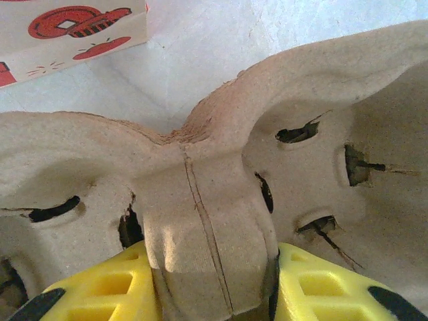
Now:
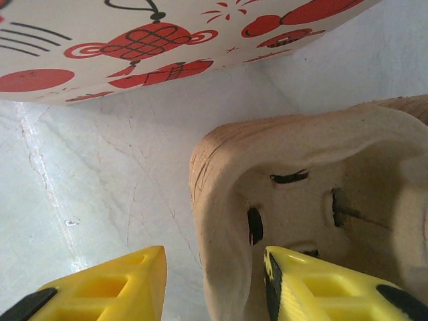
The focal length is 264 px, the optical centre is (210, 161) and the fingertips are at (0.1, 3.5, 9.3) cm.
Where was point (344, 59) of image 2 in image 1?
[211, 43]
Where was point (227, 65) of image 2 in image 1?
[50, 65]
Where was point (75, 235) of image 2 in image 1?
out of view
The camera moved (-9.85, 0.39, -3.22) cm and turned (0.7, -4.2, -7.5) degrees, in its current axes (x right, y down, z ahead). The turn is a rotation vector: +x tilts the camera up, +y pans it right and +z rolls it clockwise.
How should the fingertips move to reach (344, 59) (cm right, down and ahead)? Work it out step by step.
Same point in image 1: (211, 43)
Lens distortion: small
With the camera's turn undone = (211, 43) rotated by (-0.7, 4.2, 7.5) degrees = (245, 49)
Parallax in x = 245 - 344 = -99 px
Pixels from centre = 245 - 210 = 35 px
Depth = (focal length * move right - pixels from centre * move ahead) / parallax = (264 * (-9.85) - 35 * (-3.22)) / (-99) = (-2600.4 - (-112.7)) / (-99) = -2487.7 / (-99) = 25.1 cm
Right of the camera = (x - centre x) * depth / focal length = (344 - 210) * 25.1 / 264 = 12.7 cm
Down from the camera = (y - centre y) * depth / focal length = (59 - 161) * 25.1 / 264 = -9.7 cm
Offset = (right, down, depth) - fingertips = (12.7, -9.7, 25.1) - (0.1, 3.5, 9.3) = (12.6, -13.2, 15.8) cm
If I closed now, would that point be between the fingertips? no
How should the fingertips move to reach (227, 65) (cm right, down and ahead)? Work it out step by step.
Same point in image 1: (50, 65)
Lens distortion: small
With the camera's turn undone = (50, 65) rotated by (-0.7, 4.2, 7.5) degrees = (89, 54)
Parallax in x = 89 - 227 = -138 px
Pixels from centre = 89 - 210 = -121 px
Depth = (focal length * move right - pixels from centre * move ahead) / parallax = (264 * (-9.85) - (-121) * (-3.22)) / (-138) = (-2600.4 - 389.62) / (-138) = -2990.02 / (-138) = 21.7 cm
Right of the camera = (x - centre x) * depth / focal length = (227 - 210) * 21.7 / 264 = 1.4 cm
Down from the camera = (y - centre y) * depth / focal length = (65 - 161) * 21.7 / 264 = -7.9 cm
Offset = (right, down, depth) - fingertips = (1.4, -7.9, 21.7) - (0.1, 3.5, 9.3) = (1.3, -11.4, 12.4) cm
If I closed now, would that point be between the fingertips? no
